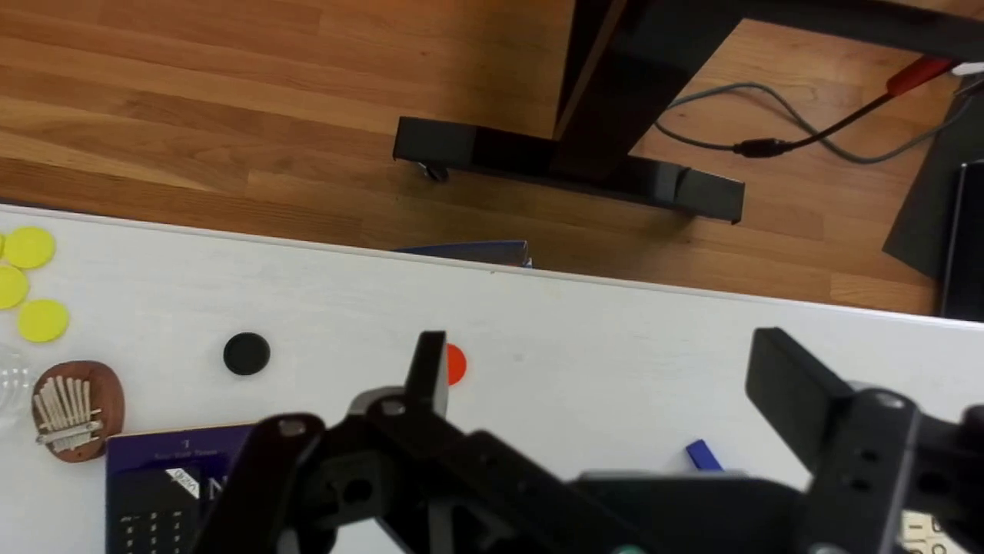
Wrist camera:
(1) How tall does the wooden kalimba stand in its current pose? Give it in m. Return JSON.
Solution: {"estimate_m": 0.020}
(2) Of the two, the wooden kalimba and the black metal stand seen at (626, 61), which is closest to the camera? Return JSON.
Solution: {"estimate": "wooden kalimba"}
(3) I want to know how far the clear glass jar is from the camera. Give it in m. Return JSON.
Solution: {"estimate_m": 0.406}
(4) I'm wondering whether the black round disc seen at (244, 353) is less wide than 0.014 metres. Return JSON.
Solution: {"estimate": false}
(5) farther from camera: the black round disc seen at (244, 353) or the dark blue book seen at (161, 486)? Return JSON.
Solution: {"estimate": "black round disc"}
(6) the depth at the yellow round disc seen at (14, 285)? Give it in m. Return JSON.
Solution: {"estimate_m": 0.419}
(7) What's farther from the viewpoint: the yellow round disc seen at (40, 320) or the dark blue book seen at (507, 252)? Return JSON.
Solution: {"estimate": "dark blue book"}
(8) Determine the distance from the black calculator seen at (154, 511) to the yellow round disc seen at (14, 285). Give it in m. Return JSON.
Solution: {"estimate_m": 0.210}
